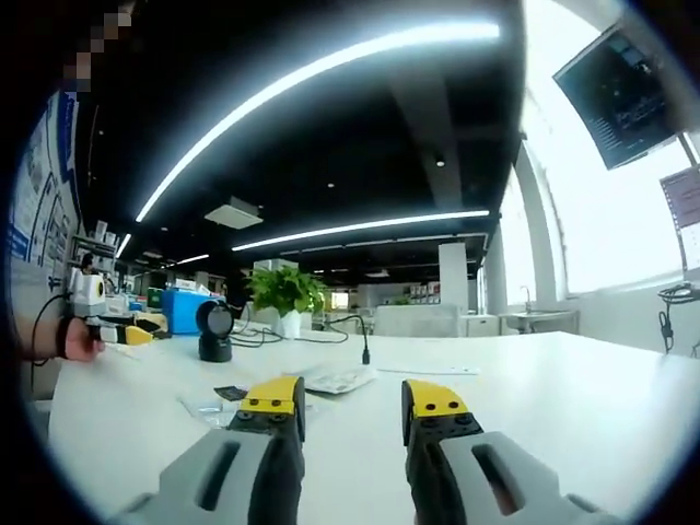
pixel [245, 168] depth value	9.1 ft
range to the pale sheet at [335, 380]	1.2 ft
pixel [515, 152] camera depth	7.2 ft
